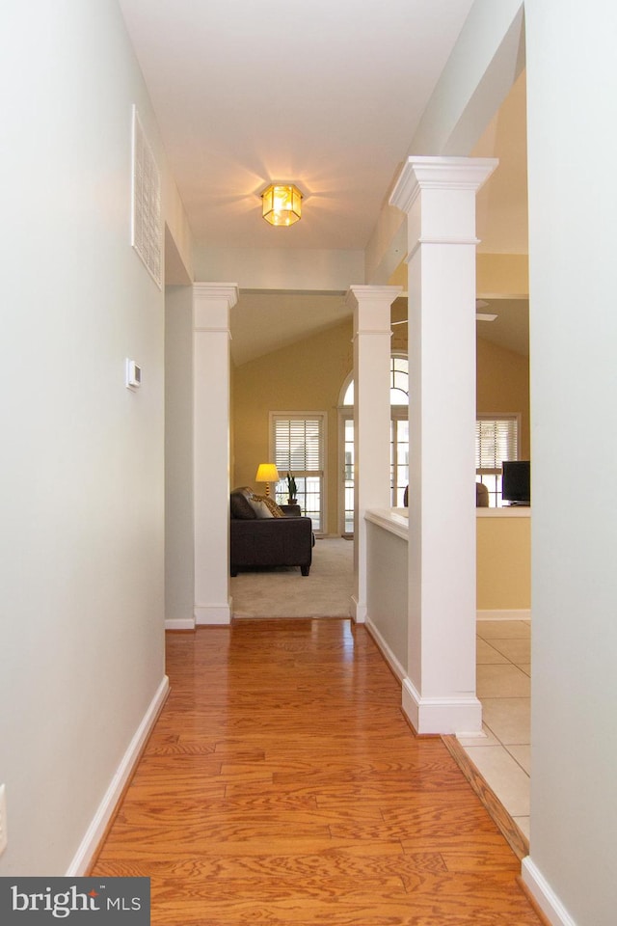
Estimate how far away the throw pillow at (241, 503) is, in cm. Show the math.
Endpoints: (242, 489), (242, 520)
Actual size ~ 32.1 cm
Size in pixels = 520 - 489 = 31 px
Focal length ~ 620 px
Distance = focal length * actual size / size in pixels = 620 * 32.1 / 31 = 642.0 cm
